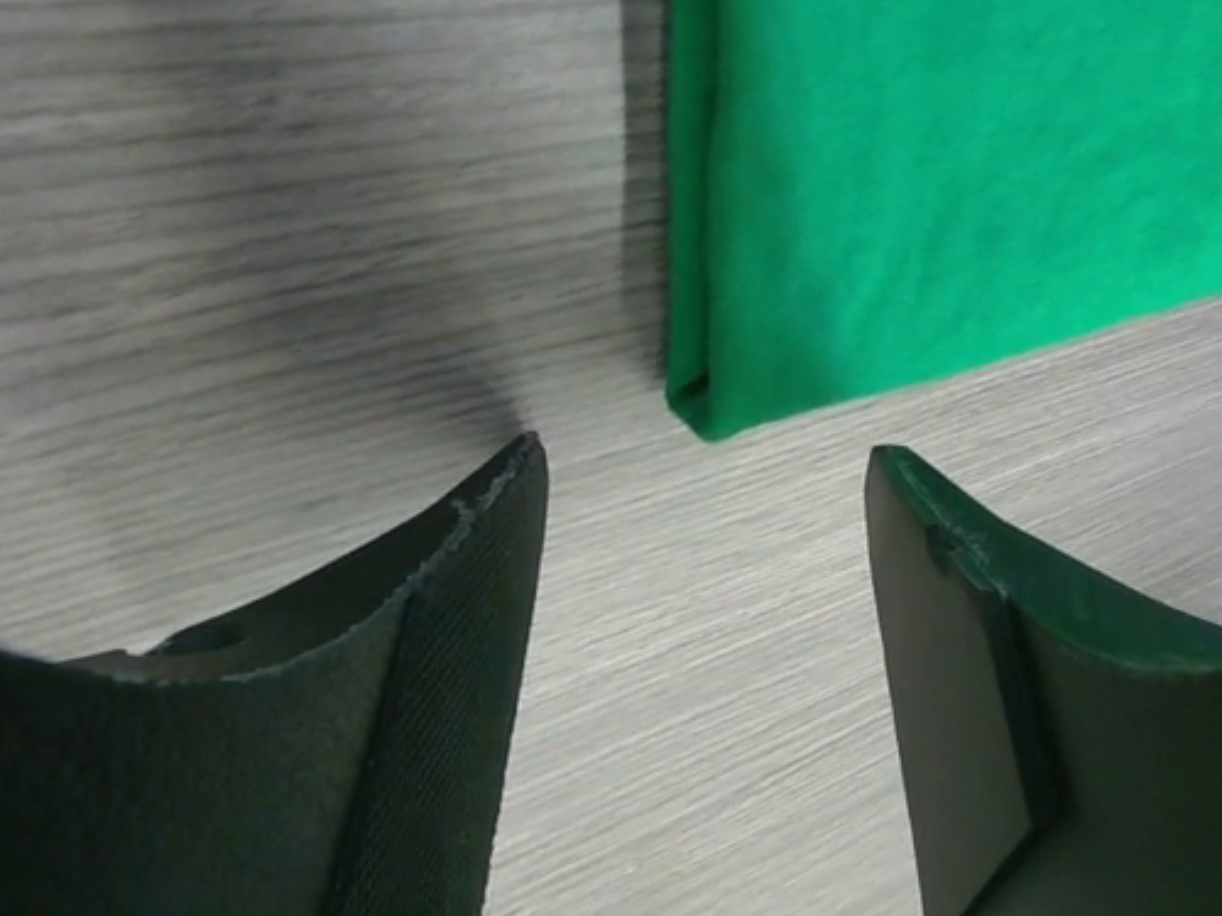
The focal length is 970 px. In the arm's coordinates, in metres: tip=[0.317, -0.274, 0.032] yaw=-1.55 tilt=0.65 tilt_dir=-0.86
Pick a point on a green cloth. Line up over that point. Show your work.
Green cloth: pixel (1066, 42)
Spot straight below the gripper: (687, 433)
Gap right in the picture ≈ 0.066 m
Gap up in the picture ≈ 0.057 m
Picture right, in the arm's axes = (cos(yaw), sin(yaw)) = (cos(-1.55), sin(-1.55)) = (0.021, -1.000)
Picture up, in the arm's axes = (-sin(yaw), cos(yaw)) = (1.000, 0.021)
Move = gap right · picture right + gap up · picture up = 0.066 · (0.021, -1.000) + 0.057 · (1.000, 0.021) = (0.058, -0.065) m
Goal = tip + move = (0.317, -0.274) + (0.058, -0.065) = (0.375, -0.339) m
Length of the move = √(0.058² + (-0.065)²) = 0.087 m
Lined up already (within 0.02 m)? 0.087 ≥ 0.02, so no
